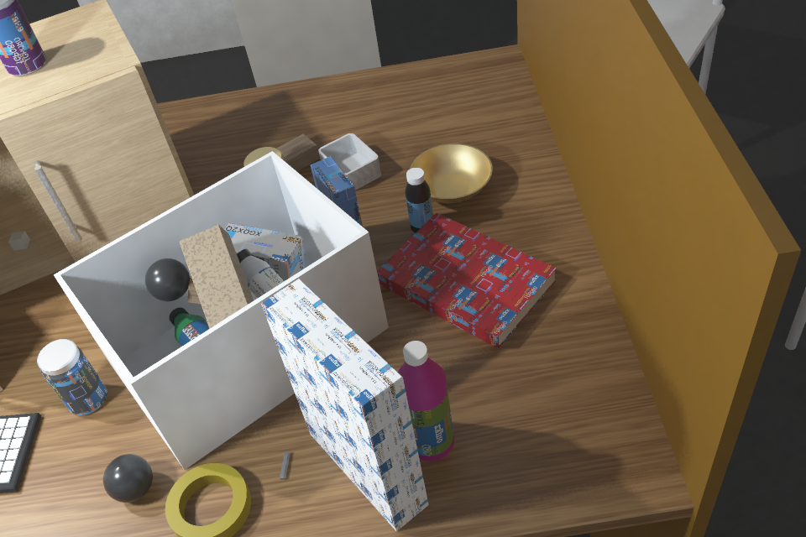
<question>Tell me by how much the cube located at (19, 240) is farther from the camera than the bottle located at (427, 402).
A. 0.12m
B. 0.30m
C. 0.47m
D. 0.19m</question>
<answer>C</answer>
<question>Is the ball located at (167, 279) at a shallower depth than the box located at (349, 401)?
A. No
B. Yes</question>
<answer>A</answer>
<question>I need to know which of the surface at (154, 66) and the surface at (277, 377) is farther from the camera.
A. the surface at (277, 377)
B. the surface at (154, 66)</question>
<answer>B</answer>
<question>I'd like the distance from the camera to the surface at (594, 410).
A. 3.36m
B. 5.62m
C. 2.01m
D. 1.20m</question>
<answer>D</answer>
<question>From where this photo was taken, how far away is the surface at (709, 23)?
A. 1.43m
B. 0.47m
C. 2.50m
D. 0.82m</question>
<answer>C</answer>
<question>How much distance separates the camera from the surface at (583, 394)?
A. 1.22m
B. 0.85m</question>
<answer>A</answer>
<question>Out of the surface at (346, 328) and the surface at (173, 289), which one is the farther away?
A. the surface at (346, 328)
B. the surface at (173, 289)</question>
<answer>B</answer>
